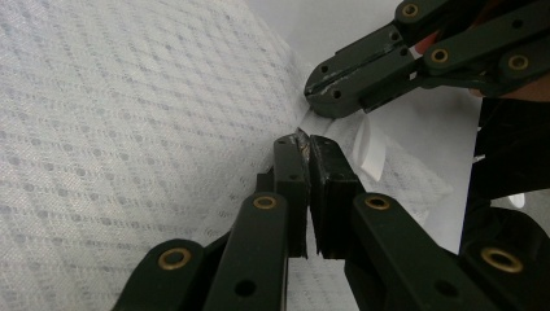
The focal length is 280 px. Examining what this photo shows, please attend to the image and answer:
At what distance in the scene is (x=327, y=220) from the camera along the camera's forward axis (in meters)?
0.08

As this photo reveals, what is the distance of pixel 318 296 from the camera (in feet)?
0.35

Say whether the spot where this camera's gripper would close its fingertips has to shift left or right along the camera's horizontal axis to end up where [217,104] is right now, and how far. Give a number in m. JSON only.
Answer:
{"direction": "left", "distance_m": 0.032}

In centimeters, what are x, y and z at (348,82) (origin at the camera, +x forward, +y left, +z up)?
(10.3, -2.7, 2.7)

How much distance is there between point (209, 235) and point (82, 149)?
46 millimetres

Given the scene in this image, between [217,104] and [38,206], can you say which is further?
[217,104]

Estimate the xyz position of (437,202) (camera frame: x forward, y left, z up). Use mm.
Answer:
(154, -90, -26)

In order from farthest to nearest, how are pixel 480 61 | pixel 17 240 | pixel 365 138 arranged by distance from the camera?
pixel 365 138
pixel 480 61
pixel 17 240

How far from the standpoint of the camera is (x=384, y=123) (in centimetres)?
15.1

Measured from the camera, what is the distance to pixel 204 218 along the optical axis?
0.304 feet

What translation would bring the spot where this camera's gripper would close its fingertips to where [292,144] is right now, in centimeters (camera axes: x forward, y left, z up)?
(-1.7, 0.4, 0.6)

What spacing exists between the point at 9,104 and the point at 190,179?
0.171ft

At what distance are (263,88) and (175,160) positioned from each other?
1.86 inches

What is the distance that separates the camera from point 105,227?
0.260 ft

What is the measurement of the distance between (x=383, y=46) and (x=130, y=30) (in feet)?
0.29

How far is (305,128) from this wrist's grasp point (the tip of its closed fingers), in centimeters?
1.7

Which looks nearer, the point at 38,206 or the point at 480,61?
the point at 38,206

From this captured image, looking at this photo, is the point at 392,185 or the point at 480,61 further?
the point at 392,185

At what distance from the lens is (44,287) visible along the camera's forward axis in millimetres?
70

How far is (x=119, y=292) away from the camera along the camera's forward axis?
7.7cm

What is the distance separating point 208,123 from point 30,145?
50mm

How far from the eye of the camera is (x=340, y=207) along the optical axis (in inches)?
2.95

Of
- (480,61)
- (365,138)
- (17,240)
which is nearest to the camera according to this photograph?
(17,240)

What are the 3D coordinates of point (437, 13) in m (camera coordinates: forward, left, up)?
(0.103, -0.060, 0.053)

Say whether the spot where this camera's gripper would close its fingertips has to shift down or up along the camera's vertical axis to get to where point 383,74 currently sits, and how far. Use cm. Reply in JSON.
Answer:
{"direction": "up", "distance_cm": 3.1}

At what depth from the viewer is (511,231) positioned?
24.3 cm

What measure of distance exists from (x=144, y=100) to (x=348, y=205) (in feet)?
0.24
